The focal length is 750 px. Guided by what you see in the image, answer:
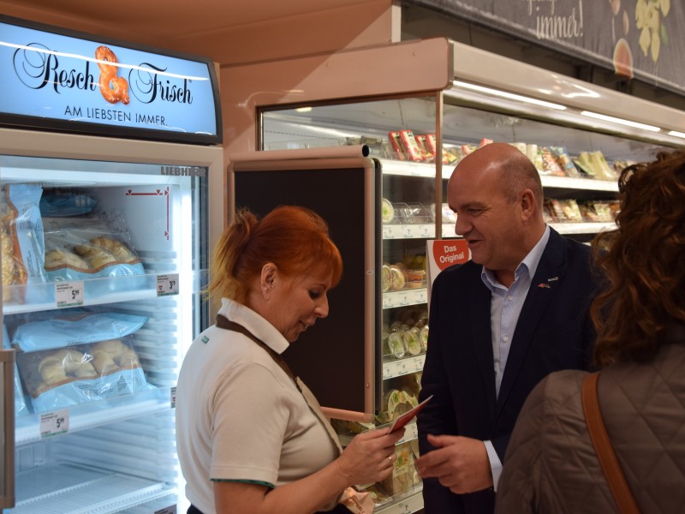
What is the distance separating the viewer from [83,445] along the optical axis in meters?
2.94

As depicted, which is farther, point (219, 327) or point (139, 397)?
point (139, 397)

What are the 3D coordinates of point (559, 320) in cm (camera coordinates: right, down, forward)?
(62, 18, 212)

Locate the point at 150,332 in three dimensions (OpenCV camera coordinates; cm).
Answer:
(-76, 30, 294)

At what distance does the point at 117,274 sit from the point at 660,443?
2.12 meters

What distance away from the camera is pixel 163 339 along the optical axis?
115 inches

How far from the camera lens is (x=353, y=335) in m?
2.99

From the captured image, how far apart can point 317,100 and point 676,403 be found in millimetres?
2734

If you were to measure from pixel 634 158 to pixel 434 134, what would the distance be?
412cm

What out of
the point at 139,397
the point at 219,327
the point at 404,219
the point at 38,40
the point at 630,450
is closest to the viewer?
the point at 630,450

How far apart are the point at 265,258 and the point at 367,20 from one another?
2012mm

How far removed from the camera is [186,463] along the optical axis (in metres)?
1.88

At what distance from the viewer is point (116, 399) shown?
105 inches

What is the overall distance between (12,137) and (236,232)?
730 millimetres

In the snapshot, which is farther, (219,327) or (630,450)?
(219,327)

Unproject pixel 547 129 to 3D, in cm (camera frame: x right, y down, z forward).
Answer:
(152, -94, 555)

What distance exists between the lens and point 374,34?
11.6 ft

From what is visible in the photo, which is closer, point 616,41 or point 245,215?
point 245,215

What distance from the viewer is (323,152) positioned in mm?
2998

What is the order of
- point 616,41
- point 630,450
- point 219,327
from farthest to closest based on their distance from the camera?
point 616,41 → point 219,327 → point 630,450

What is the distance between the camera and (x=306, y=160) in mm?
3072

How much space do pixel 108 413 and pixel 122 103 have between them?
106cm

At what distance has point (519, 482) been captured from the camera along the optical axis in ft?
4.22
